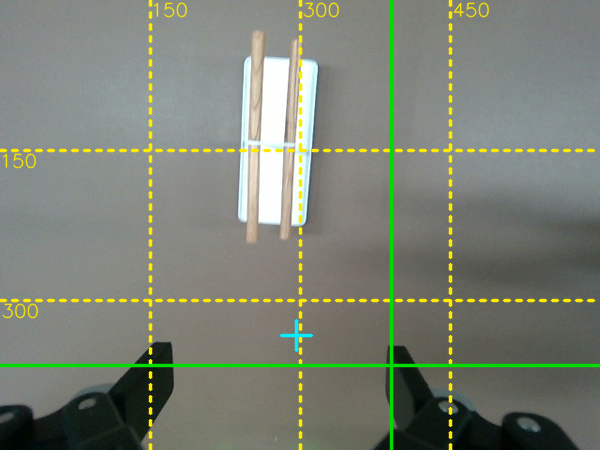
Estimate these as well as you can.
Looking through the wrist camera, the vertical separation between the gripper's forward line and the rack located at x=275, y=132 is 172 mm up.
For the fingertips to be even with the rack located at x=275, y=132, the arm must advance 392 mm.
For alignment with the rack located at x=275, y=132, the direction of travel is left.
